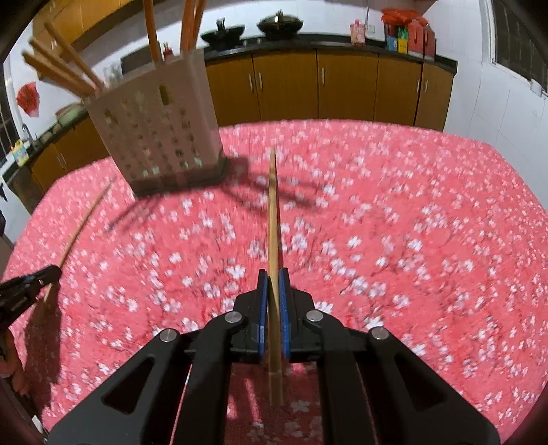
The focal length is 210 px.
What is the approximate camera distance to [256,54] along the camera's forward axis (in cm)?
93.9

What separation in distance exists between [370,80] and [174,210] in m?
1.449

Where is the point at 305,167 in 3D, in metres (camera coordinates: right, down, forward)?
(0.036, -0.063, 0.234)

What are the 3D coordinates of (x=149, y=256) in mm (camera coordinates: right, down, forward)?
(-113, 31, 167)

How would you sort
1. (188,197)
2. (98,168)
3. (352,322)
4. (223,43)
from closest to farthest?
1. (352,322)
2. (188,197)
3. (98,168)
4. (223,43)

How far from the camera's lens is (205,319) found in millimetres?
128

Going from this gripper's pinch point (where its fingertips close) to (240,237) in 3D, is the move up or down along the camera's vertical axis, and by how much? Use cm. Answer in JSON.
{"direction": "up", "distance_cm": 2.4}

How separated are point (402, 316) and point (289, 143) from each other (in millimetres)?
246

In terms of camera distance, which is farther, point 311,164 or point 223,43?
point 223,43

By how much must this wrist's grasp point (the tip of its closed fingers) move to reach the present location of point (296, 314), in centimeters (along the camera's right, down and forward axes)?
(0.9, 0.2, -4.6)

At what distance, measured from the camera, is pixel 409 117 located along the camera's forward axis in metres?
1.223

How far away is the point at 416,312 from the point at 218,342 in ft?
0.426

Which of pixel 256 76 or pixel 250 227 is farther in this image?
pixel 256 76

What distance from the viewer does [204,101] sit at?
0.560ft

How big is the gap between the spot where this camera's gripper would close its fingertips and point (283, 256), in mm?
31

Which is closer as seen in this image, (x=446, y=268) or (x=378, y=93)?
(x=446, y=268)

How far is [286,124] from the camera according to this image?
0.320 m

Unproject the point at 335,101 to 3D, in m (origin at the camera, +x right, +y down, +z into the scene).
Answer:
(0.407, -0.792, 1.181)

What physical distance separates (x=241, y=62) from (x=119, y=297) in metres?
1.302

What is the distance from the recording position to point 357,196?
195 mm

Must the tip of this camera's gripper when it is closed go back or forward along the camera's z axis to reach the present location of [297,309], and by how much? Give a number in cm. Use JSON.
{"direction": "back", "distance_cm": 4.3}

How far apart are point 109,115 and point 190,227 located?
15.0 centimetres

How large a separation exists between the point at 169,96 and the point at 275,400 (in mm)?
233

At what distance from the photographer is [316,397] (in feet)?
0.291

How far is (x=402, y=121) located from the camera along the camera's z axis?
1255mm

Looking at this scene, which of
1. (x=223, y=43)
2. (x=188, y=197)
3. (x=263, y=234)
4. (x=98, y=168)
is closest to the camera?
(x=263, y=234)

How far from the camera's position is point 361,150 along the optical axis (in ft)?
0.833
